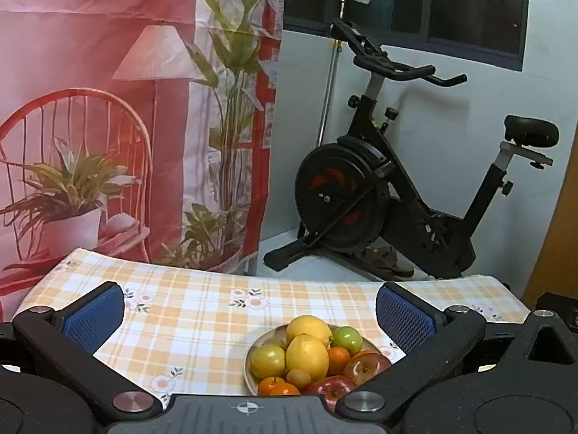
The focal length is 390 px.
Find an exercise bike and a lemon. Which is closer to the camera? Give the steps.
Exercise bike: at (345, 182), depth: about 157.7 cm
Lemon: at (307, 324), depth: about 49.9 cm
Compare the depths: 49.9 < 157.7
Closer to the camera: lemon
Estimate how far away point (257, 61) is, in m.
1.088
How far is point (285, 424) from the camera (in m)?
0.055
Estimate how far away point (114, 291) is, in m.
0.129
